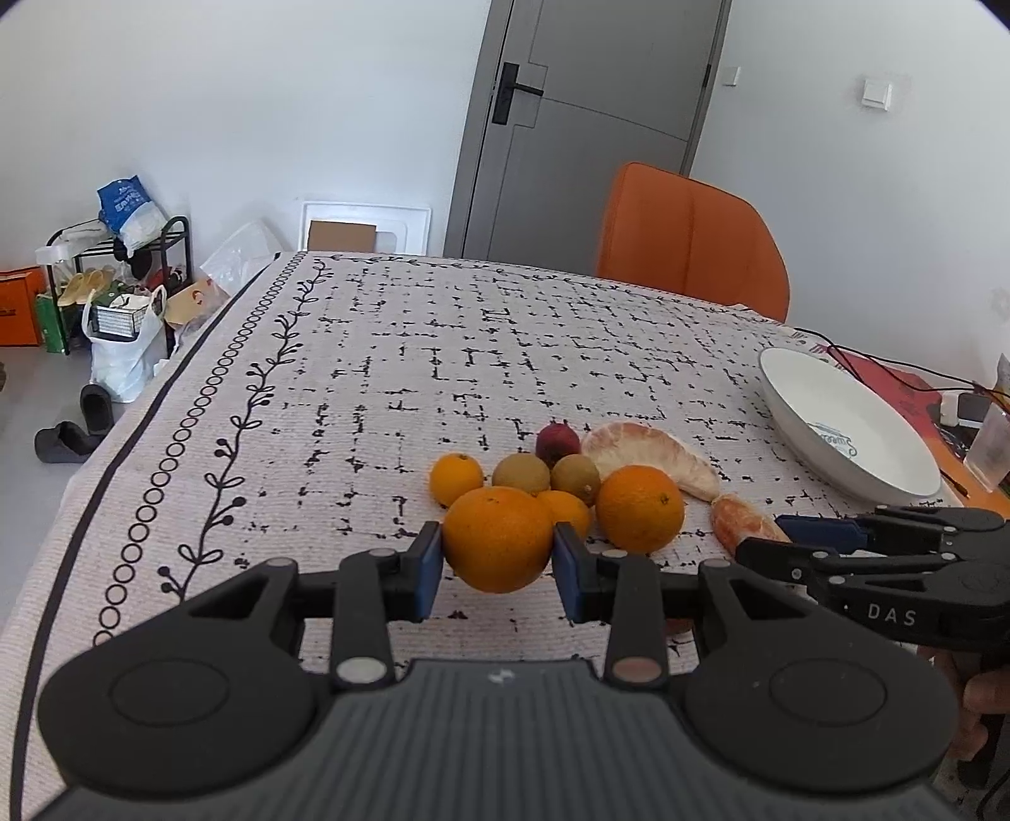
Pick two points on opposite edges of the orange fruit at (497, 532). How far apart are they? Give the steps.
Real size ≈ 3.3 cm
Edge pixels: (497, 486), (497, 592)
Size in pixels = 592 − 486 = 106 px
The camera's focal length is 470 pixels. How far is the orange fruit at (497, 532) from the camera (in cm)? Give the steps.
Depth = focal length × real size / size in pixels = 470 × 3.3 / 106 = 14.6 cm
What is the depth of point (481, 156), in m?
1.46
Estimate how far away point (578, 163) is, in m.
1.51
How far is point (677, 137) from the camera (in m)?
1.48
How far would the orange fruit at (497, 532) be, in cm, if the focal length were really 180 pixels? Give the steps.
Depth = focal length × real size / size in pixels = 180 × 3.3 / 106 = 5.6 cm
